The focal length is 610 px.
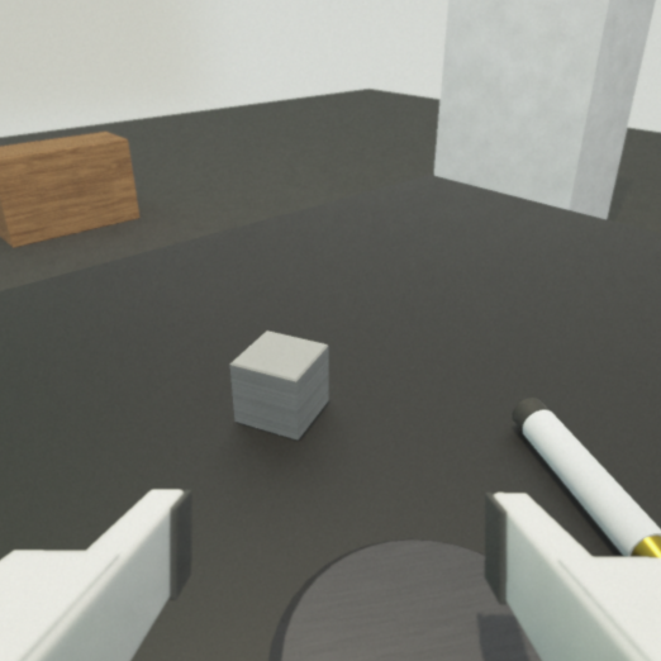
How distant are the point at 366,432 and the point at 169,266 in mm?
243

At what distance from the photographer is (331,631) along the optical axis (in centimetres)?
16.5

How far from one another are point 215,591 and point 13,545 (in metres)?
0.08

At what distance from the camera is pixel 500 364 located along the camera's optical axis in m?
0.35

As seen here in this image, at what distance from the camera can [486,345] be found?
365 mm

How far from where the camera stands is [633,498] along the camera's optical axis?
25.6 cm

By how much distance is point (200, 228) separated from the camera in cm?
250.6

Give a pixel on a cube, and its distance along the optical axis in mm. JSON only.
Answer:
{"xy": [280, 384], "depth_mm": 276}

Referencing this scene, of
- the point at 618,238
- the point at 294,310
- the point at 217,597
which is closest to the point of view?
the point at 217,597

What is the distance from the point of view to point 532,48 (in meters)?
1.89

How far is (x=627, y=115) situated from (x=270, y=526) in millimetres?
2180

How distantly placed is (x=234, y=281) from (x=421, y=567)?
0.973 feet

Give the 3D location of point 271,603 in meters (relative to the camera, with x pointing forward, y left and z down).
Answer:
(0.212, 0.020, 0.094)

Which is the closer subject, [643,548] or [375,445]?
[643,548]

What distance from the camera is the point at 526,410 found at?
0.934 ft

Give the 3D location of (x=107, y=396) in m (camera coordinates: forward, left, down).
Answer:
(0.318, 0.116, 0.034)

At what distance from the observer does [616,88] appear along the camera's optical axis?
1893 mm

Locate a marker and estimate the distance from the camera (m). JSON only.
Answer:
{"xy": [591, 484], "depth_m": 0.242}

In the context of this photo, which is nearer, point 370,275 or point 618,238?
point 370,275
